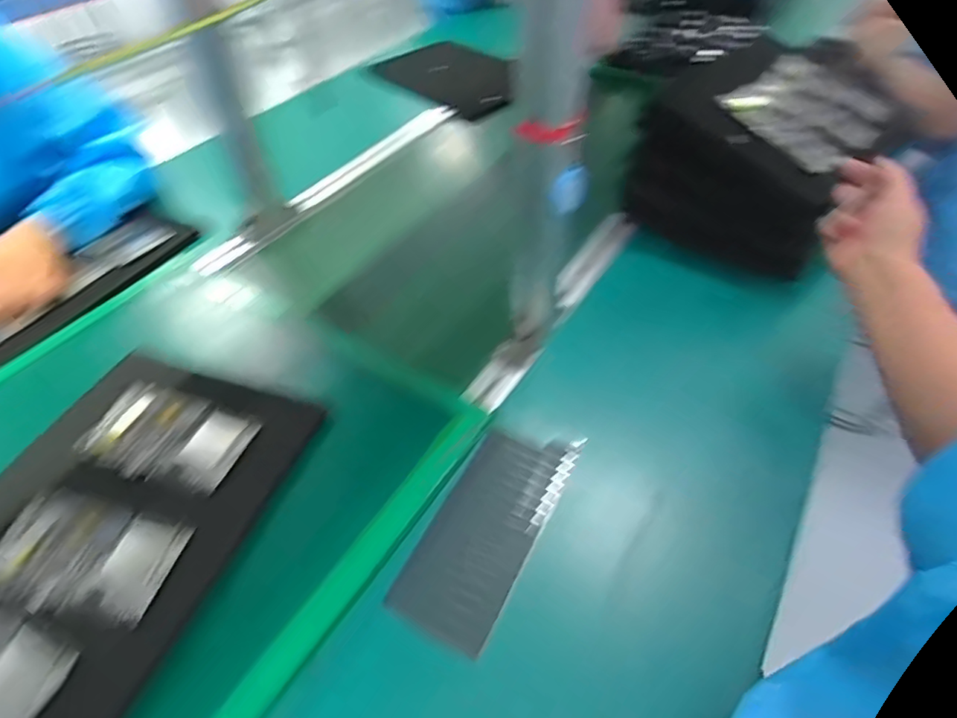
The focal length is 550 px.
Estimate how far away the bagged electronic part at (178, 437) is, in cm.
54.2
